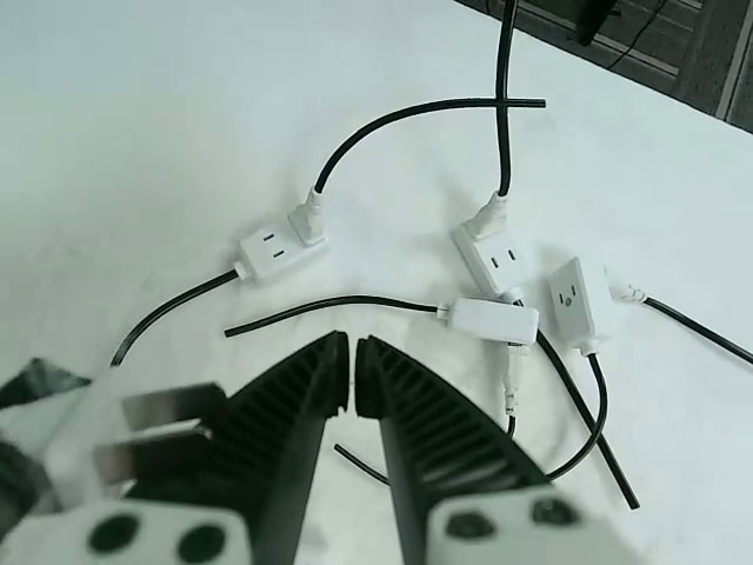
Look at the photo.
Prompt: How wide does the white two-prong plug seen at (288, 241) measure? Report lengths in cm. No need to be exact. Spell it out.
Response: three centimetres

Prompt: How long is the white two-prong plug seen at (288, 241) at its longest point? Report lengths in cm. No need to be exact. Spell it out.
Response: seven centimetres

